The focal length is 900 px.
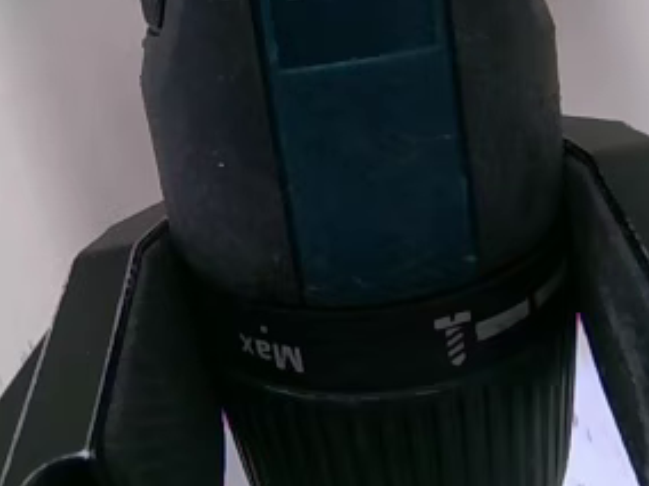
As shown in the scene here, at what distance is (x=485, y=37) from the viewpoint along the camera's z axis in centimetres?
6.8

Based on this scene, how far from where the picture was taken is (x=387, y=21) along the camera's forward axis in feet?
0.215

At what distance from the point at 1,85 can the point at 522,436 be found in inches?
4.52

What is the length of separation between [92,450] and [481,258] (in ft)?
0.110

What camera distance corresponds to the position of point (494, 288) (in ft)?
0.249

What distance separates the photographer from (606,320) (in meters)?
0.078

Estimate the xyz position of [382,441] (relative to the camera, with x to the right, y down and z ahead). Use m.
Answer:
(0.005, 0.017, 0.081)

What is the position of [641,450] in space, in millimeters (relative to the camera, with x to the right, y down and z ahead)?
(25, 16, 74)

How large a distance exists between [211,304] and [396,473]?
0.074 feet

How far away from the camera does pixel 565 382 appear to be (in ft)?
0.294

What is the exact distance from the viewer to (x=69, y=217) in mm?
161

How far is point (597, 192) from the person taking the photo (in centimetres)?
7.6

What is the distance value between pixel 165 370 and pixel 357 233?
0.020m

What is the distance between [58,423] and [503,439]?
41 mm

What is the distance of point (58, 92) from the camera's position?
154mm

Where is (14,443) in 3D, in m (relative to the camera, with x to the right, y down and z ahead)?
(-0.022, 0.014, 0.065)

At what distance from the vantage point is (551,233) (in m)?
0.079
